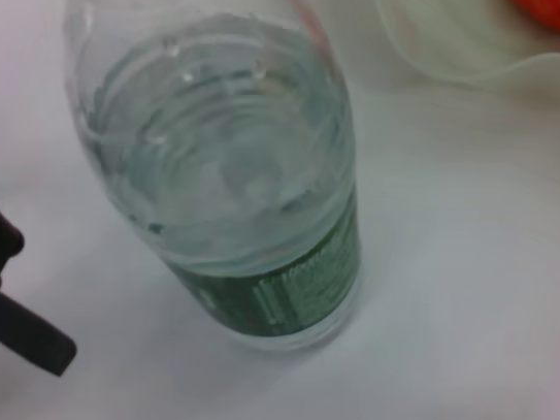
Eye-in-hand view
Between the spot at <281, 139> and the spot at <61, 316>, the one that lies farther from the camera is the spot at <61, 316>.
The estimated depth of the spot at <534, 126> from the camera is 25 cm.
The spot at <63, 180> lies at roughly 27 cm from the camera.
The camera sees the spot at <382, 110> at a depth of 26 cm.
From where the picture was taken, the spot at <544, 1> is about 24 cm away.
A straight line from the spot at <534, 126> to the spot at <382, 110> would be 6 cm long.
